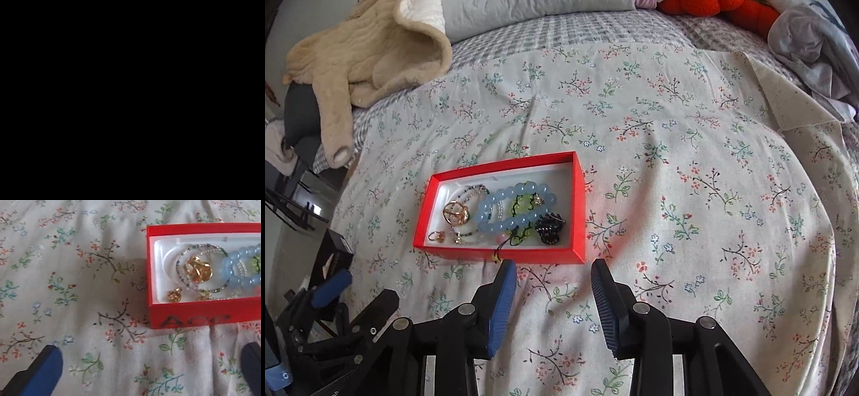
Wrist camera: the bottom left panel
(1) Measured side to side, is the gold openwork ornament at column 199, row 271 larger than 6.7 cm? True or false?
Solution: False.
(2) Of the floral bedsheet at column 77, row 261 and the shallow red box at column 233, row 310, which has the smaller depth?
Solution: The shallow red box.
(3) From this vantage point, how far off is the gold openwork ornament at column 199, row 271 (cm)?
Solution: 22.1 cm.
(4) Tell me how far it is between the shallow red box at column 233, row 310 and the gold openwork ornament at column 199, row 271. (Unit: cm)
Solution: 5.1 cm.
